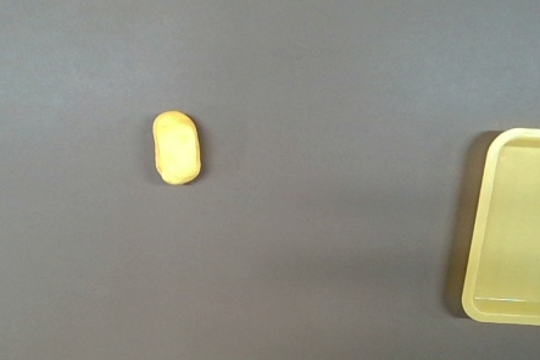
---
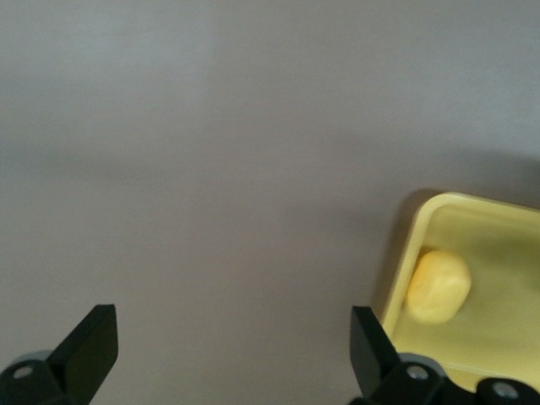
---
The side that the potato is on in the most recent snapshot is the right.
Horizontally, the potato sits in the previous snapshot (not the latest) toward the left.
